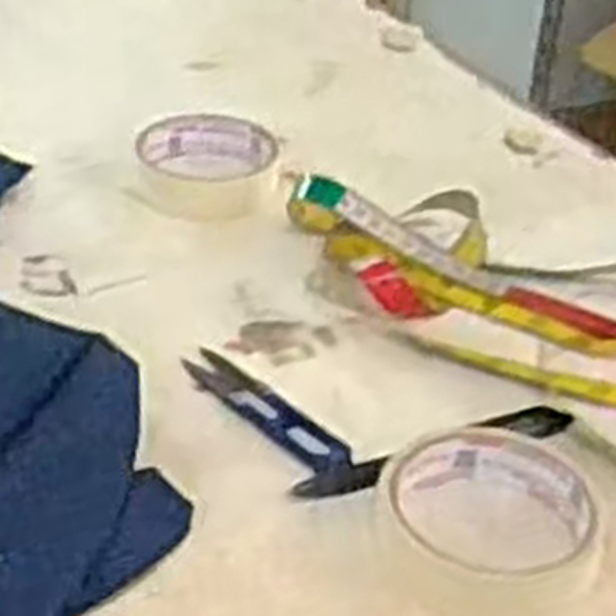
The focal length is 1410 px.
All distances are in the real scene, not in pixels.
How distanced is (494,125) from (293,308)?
0.25m

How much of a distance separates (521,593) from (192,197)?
33.0 cm

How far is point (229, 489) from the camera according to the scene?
1.958ft

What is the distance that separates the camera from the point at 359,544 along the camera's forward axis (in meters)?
0.57

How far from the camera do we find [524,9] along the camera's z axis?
2160mm

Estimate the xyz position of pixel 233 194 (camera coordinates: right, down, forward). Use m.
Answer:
(-0.042, -0.064, 0.799)

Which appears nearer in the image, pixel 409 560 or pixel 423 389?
pixel 409 560

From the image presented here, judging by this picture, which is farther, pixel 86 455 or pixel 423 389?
pixel 423 389

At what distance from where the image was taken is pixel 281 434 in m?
0.63

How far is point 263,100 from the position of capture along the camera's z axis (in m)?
0.91

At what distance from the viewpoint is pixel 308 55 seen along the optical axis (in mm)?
967

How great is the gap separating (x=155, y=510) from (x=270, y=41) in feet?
1.61

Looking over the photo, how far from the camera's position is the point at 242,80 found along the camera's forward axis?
93.3 cm

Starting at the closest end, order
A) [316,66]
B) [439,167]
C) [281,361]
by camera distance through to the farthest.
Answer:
[281,361] → [439,167] → [316,66]

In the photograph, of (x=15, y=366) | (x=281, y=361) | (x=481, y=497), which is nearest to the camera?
(x=15, y=366)

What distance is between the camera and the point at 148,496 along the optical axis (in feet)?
1.86

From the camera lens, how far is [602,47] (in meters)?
2.08

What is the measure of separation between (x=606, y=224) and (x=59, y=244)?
32.7cm

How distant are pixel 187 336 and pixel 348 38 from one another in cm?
37.6

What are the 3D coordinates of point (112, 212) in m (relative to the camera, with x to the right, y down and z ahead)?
(-0.108, -0.053, 0.776)

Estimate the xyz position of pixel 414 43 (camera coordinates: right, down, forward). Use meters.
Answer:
(0.076, -0.188, 0.993)

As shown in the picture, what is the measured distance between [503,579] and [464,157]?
13.56 inches

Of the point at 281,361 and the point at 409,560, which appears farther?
the point at 281,361
